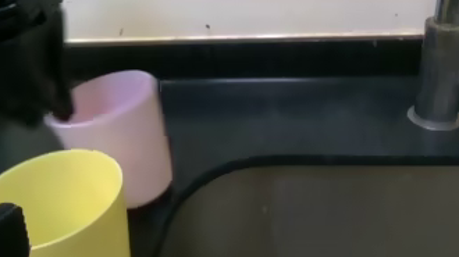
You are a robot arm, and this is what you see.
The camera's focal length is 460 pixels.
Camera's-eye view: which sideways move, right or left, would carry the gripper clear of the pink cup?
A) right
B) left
A)
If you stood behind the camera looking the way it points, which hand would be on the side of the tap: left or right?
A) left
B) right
B)
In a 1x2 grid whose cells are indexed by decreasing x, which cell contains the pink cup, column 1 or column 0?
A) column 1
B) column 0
A)
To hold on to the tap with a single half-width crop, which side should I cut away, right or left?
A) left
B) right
A)
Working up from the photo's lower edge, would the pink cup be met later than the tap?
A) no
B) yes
A)
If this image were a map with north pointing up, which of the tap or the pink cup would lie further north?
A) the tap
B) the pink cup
A)
